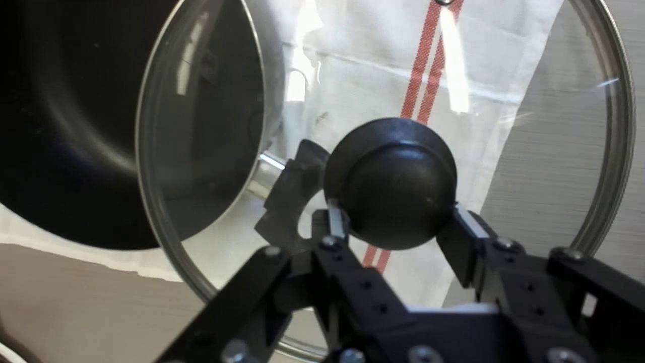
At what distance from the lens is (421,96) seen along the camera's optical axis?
1.052 ft

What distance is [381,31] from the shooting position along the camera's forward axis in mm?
304

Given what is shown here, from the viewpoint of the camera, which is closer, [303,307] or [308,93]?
[303,307]

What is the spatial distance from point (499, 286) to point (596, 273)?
0.114 ft

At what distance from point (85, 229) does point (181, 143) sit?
0.16m

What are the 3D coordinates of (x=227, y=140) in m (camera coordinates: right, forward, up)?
(-0.054, 0.207, 0.023)

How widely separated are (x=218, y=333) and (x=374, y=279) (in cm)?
4.1

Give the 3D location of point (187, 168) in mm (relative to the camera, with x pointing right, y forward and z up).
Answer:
(-77, 209, 7)

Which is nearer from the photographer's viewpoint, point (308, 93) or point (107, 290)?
point (308, 93)

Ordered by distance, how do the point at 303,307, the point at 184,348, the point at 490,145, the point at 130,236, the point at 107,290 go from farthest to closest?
the point at 107,290 → the point at 490,145 → the point at 130,236 → the point at 303,307 → the point at 184,348

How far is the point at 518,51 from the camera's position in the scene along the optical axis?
298mm

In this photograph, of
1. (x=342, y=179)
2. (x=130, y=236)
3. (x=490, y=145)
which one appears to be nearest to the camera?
(x=342, y=179)

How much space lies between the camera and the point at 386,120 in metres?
0.17

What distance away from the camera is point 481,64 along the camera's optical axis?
12.01 inches

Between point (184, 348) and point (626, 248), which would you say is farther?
point (626, 248)

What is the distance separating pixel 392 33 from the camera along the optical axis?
0.30 m

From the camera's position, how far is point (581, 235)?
0.21 meters

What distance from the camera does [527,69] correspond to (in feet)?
0.99

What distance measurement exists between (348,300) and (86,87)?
360 mm

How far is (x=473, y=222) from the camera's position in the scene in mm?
144

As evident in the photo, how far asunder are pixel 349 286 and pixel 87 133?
1.175ft

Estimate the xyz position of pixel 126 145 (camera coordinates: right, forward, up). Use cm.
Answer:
(-19.4, 36.4, 3.5)

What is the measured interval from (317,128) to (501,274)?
25.8 cm
